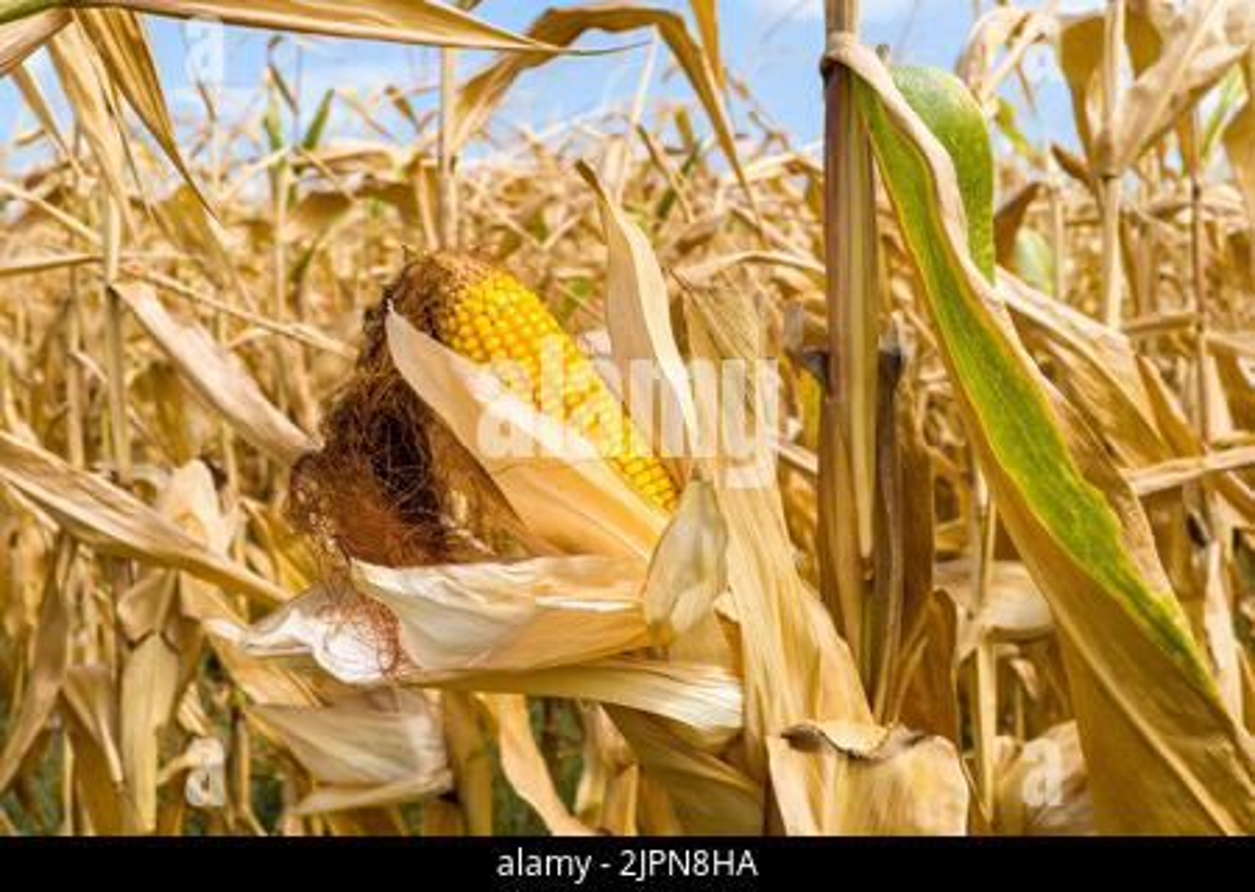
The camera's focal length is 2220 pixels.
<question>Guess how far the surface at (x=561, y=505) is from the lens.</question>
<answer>94.5 cm.</answer>
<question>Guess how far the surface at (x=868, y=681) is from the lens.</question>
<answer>92.3 cm.</answer>
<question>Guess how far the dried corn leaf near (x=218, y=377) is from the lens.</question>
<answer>133.0 cm.</answer>
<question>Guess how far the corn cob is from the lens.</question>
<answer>99.5 cm.</answer>
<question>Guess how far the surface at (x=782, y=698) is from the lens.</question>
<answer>91.4 cm.</answer>
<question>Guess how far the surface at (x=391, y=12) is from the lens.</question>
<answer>91.1 cm.</answer>
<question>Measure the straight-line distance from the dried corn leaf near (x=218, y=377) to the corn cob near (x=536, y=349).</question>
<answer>39.3 cm.</answer>
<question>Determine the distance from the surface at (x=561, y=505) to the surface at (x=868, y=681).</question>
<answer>14.9 cm.</answer>
